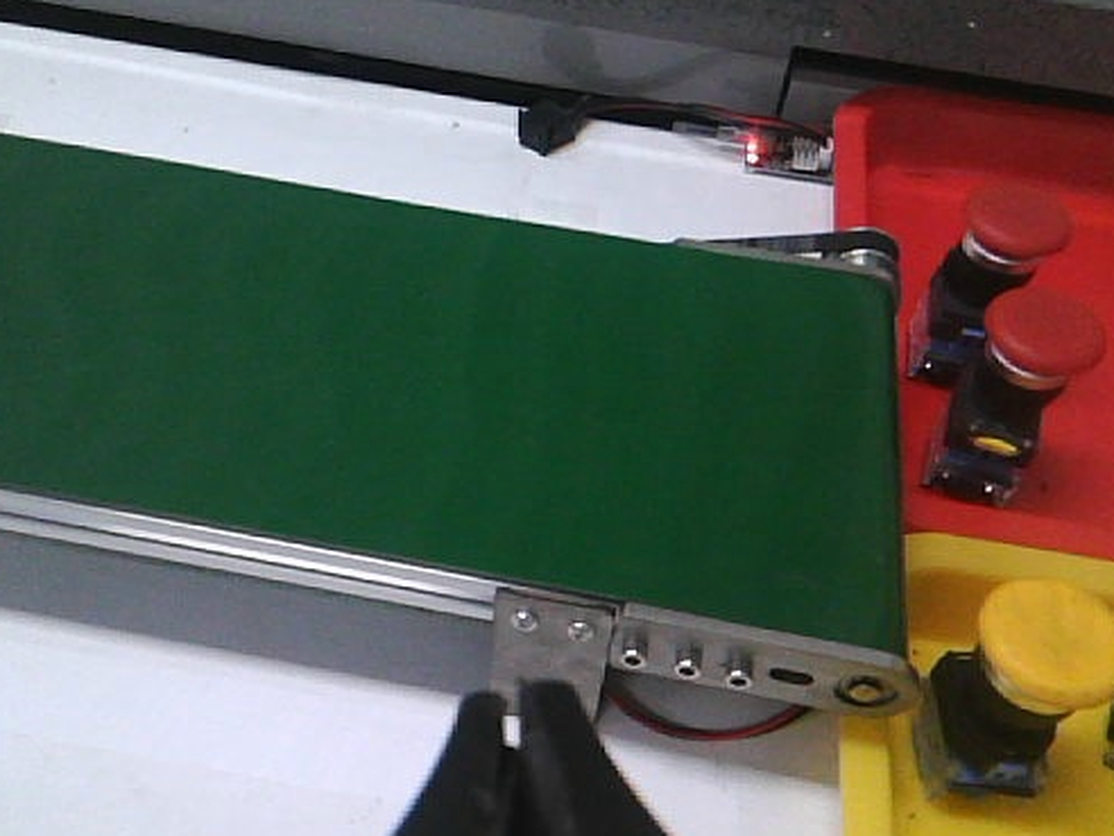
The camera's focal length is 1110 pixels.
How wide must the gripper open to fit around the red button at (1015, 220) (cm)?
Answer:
3.4 centimetres.
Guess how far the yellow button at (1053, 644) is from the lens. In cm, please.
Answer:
28.7 centimetres.
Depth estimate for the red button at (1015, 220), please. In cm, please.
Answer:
39.5 centimetres.
